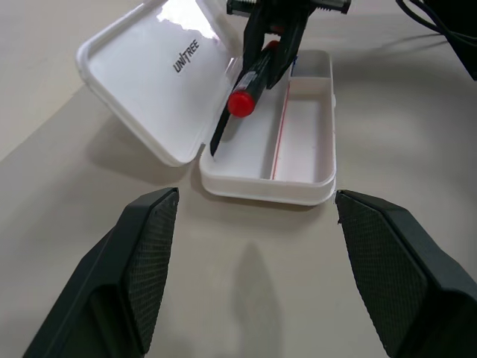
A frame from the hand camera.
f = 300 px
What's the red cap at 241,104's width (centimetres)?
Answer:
Just about 1.9 cm.
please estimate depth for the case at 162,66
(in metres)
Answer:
About 0.200 m.
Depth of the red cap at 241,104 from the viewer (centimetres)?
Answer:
The depth is 20.4 cm.
